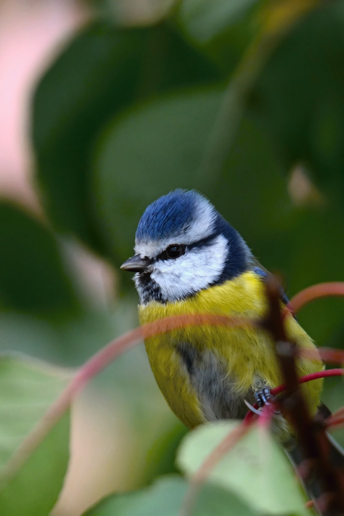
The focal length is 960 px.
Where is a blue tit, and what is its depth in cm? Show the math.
Location: (206, 286)
Endpoints: (163, 195), (245, 412)
Size in the image = sqrt((245 - 163)^2 + (412 - 195)^2) = 232 px
True size ≈ 6.2 cm
Distance from the camera = focal length * true size / size in the image = 960 * 6.2 / 232 = 25.7 cm
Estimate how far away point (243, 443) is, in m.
0.17
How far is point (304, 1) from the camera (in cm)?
24.9
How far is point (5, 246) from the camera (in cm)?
27.9
